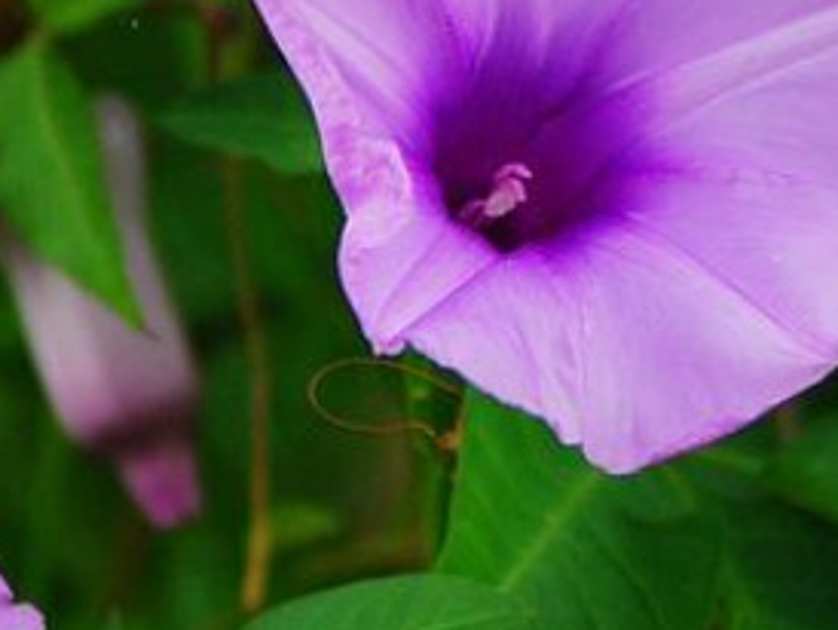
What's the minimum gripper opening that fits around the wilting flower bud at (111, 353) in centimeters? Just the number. 1.5
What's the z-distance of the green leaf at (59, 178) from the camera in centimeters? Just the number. 56.2
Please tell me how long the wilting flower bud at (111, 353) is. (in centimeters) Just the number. 4.4
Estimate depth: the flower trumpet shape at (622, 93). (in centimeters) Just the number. 52.8
